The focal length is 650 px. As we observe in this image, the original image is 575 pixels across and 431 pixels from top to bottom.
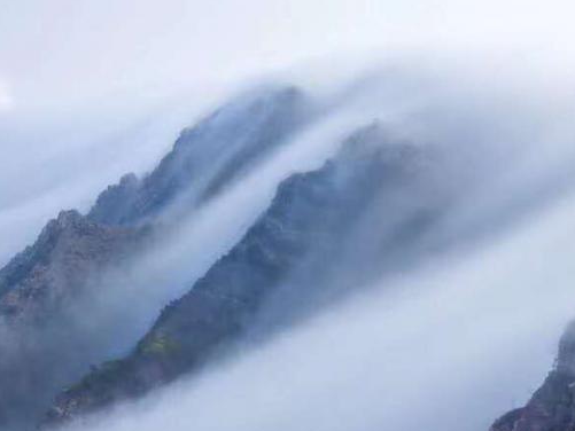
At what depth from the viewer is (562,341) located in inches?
1627

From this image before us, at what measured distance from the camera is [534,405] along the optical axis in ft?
134

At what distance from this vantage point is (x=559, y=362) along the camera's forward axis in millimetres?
40405

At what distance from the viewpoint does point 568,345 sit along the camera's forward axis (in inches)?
1583
